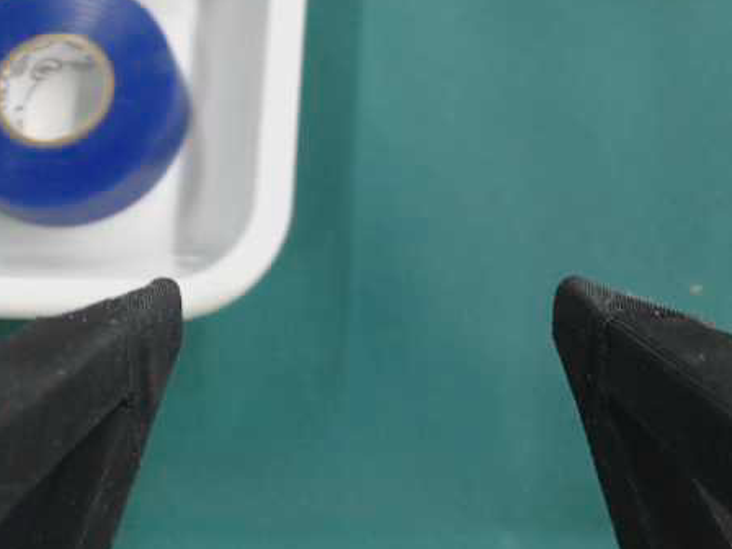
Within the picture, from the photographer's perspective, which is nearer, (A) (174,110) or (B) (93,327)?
(B) (93,327)

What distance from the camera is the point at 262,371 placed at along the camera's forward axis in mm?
300

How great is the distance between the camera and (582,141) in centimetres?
31.7

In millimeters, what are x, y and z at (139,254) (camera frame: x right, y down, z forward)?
(-68, -6, 312)

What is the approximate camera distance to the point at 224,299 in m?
0.270

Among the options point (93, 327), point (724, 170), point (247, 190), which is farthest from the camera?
point (724, 170)

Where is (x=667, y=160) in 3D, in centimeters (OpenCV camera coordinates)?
(9.0, -3.4, 31.4)

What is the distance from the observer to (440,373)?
298 millimetres

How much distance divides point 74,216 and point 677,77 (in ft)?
0.617

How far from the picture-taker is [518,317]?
0.992 feet

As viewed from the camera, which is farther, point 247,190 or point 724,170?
point 724,170

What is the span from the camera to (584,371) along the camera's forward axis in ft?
0.497

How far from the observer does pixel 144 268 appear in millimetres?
310

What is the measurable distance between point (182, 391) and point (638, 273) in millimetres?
136

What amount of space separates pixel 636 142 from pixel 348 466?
129mm

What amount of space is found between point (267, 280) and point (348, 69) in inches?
2.87

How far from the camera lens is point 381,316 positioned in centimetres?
30.4

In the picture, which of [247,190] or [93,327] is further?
[247,190]

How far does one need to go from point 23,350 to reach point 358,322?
0.186 m

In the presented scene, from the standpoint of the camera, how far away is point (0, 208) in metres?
0.309

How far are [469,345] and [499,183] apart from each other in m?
0.051

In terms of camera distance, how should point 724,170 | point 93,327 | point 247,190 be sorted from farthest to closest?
point 724,170 > point 247,190 > point 93,327

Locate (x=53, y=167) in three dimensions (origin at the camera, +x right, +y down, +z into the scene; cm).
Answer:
(-9.2, -3.1, 30.2)
